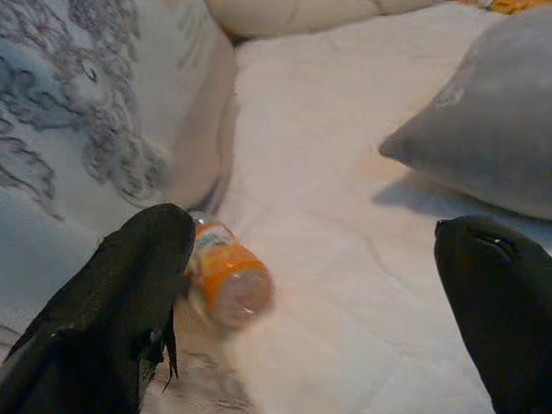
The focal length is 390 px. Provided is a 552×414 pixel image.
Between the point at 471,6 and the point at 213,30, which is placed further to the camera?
the point at 471,6

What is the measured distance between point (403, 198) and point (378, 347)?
178 mm

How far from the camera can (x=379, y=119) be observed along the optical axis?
57.3 centimetres

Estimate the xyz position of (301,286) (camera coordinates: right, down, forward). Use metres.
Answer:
(0.022, 0.070, 0.342)

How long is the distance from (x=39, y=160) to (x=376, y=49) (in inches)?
31.27

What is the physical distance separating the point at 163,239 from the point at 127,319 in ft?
0.07

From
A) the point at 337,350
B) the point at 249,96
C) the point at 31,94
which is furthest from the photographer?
the point at 249,96

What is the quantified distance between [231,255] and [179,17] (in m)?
0.47

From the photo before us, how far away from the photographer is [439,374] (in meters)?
0.26

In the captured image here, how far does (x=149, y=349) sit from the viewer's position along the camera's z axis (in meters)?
0.07

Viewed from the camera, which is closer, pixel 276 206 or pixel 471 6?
pixel 276 206

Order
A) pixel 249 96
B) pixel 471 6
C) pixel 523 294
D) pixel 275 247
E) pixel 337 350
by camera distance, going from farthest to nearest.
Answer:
pixel 471 6 > pixel 249 96 > pixel 275 247 > pixel 337 350 > pixel 523 294

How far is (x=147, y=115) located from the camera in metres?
0.38

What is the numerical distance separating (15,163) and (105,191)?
0.234 ft

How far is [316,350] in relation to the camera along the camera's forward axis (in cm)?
28.6

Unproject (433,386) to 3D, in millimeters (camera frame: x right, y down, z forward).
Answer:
(104, 119, 259)

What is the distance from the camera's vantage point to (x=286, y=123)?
61.5 centimetres

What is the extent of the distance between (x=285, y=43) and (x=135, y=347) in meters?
1.02

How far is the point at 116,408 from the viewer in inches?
2.65

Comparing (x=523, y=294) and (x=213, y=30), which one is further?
(x=213, y=30)

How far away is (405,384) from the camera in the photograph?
0.26 m

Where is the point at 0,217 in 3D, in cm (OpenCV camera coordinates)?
(-12.4, 0.5, 17.7)

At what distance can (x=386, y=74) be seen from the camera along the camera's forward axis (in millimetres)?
730
